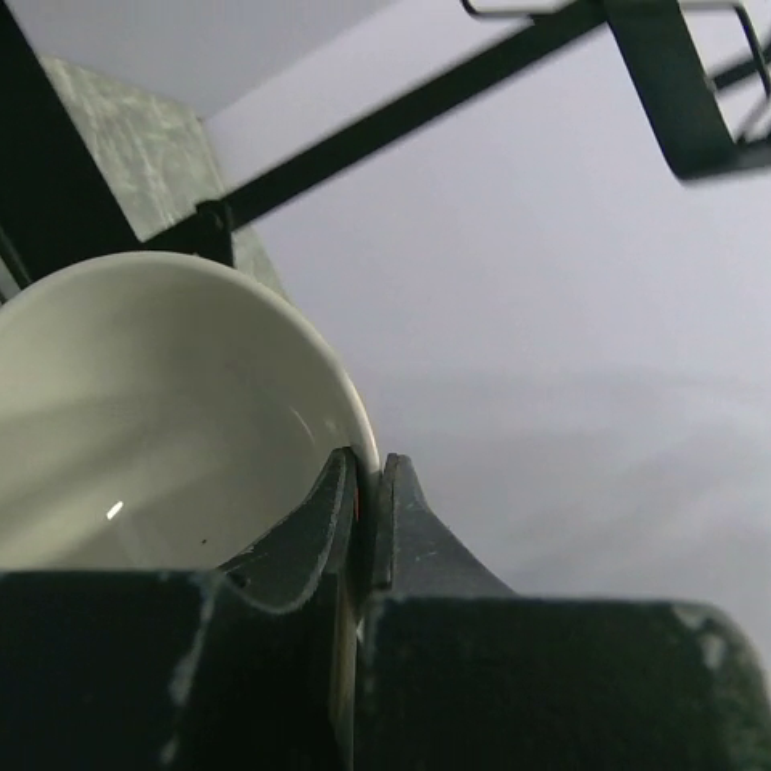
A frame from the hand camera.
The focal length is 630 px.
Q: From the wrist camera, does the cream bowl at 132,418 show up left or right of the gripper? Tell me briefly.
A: The answer is left.
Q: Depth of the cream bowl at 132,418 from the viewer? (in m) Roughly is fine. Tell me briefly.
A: The depth is 0.16 metres.
